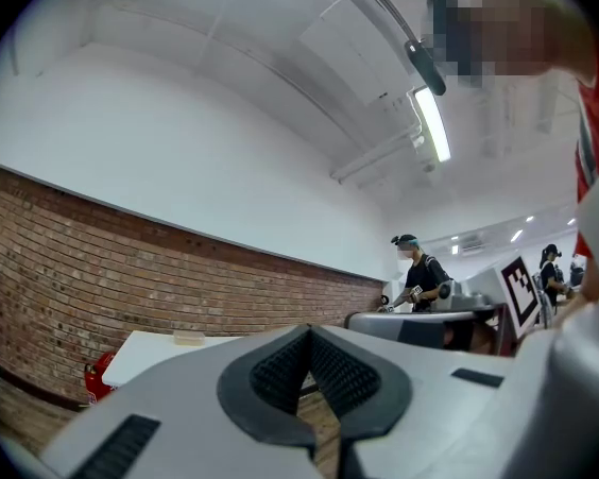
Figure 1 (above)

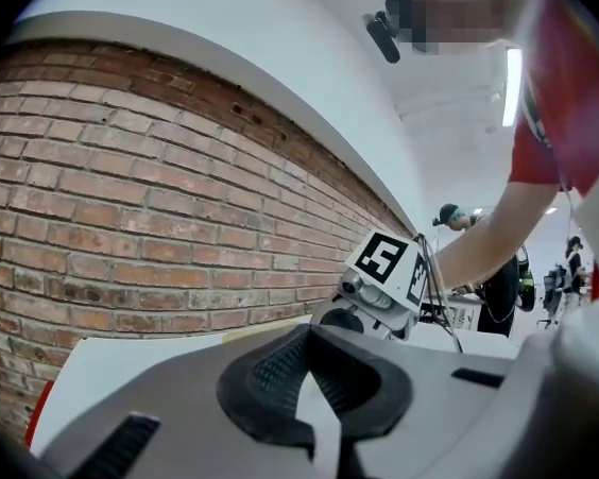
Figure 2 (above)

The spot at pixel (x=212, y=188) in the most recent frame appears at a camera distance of 0.41 m.
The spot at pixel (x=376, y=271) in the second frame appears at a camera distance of 0.16 m.
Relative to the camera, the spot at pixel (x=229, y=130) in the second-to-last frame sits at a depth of 1.35 m.
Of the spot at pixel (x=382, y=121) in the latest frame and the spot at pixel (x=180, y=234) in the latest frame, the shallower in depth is the spot at pixel (x=180, y=234) in the latest frame.
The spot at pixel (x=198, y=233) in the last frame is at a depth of 0.38 m.
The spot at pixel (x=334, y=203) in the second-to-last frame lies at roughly 2.22 m from the camera.
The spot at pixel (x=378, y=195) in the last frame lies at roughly 1.09 m from the camera.
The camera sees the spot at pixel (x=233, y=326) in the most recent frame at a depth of 0.43 m.
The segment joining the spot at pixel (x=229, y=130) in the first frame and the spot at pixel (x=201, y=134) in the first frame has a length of 0.31 m.
